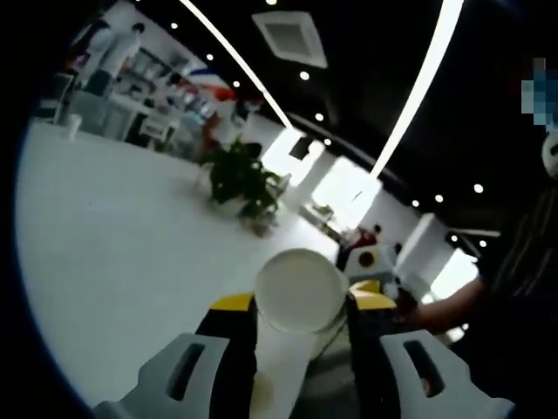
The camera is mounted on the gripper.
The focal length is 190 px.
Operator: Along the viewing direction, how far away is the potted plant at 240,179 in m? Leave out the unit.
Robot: 0.68
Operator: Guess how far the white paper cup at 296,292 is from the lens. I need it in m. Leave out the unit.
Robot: 0.10
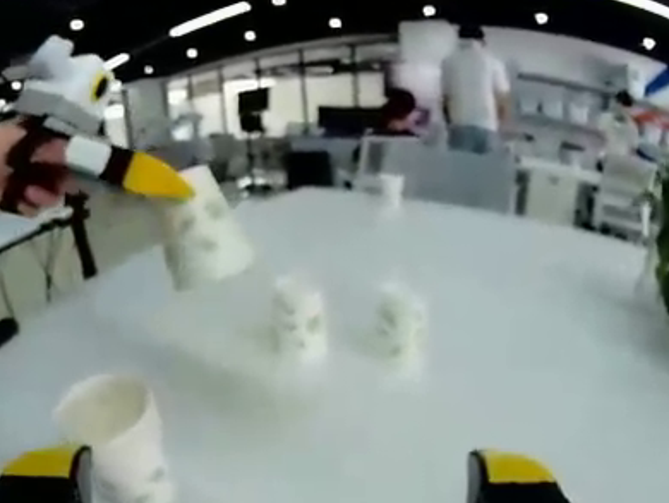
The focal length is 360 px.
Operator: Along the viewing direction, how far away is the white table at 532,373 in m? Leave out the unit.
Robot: 0.36
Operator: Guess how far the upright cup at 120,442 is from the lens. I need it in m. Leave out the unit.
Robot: 0.16
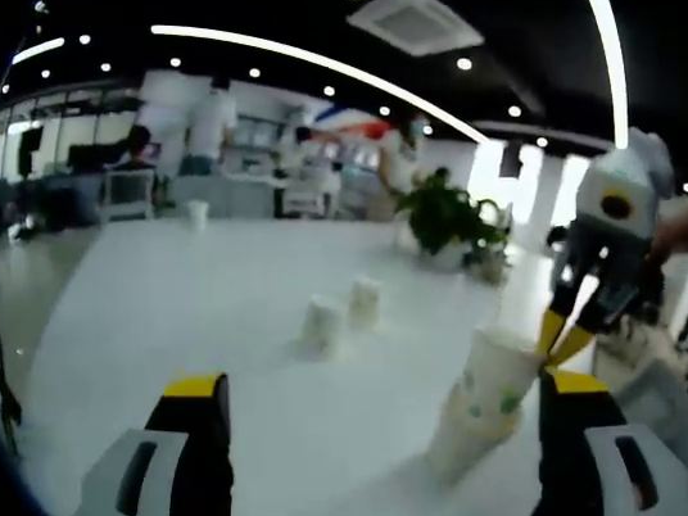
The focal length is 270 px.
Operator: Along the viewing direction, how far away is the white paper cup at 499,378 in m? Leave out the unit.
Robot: 0.16
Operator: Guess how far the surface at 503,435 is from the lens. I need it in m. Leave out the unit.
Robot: 0.16
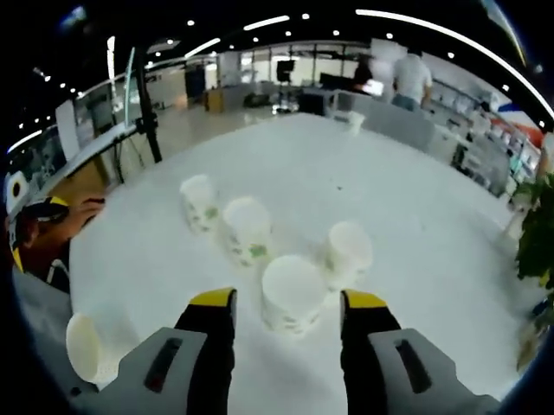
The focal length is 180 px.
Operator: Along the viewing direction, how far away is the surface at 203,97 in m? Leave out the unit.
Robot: 4.33
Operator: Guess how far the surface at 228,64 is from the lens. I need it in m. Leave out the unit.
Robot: 3.83
